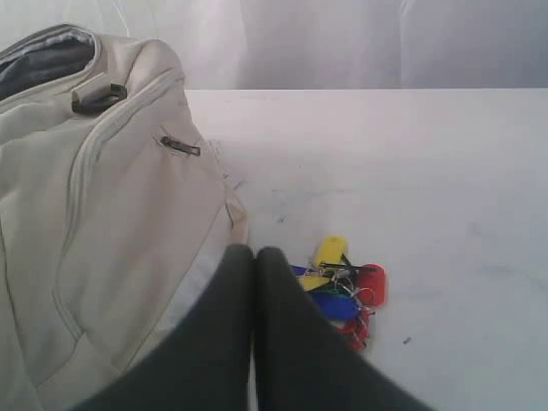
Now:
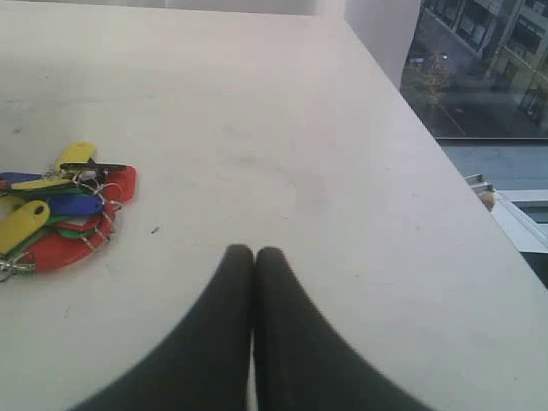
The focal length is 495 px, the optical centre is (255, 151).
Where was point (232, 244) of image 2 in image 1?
[488, 370]
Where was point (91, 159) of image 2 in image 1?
[343, 255]
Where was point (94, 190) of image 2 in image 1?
[350, 292]
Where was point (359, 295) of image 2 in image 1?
out of view
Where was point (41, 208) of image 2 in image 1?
hidden
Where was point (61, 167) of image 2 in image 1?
[321, 265]
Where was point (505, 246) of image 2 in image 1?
out of view
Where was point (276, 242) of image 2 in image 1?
[538, 375]
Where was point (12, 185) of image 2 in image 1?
hidden
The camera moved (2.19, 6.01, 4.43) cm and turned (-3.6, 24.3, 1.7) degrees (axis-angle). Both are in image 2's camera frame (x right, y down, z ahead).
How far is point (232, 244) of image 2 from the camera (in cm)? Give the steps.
Same point in image 1: (488, 370)
Lens distortion: small
Without the rotation = (488, 370) rotated by (3.6, -24.3, -1.7) degrees = (265, 311)
Shift in y = 311 - 244 = 67 px
Pixels from centre = 311 - 151 = 160 px
Depth = (focal length × move down - pixels from centre × move ahead) / shift = (495 × 6.01 - 160 × 4.43) / 67 = (2974.95 - 708.8) / 67 = 2266.15 / 67 = 33.8 cm
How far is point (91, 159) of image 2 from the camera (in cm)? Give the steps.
Same point in image 1: (343, 255)
Lens distortion: small
Without the rotation = (343, 255) rotated by (3.6, -24.3, -1.7) degrees = (132, 224)
Shift in y = 224 - 159 = 65 px
Pixels from centre = 224 - 151 = 73 px
Depth = (focal length × move down - pixels from centre × move ahead) / shift = (495 × 6.01 - 73 × 4.43) / 65 = (2974.95 - 323.39) / 65 = 2651.56 / 65 = 40.8 cm
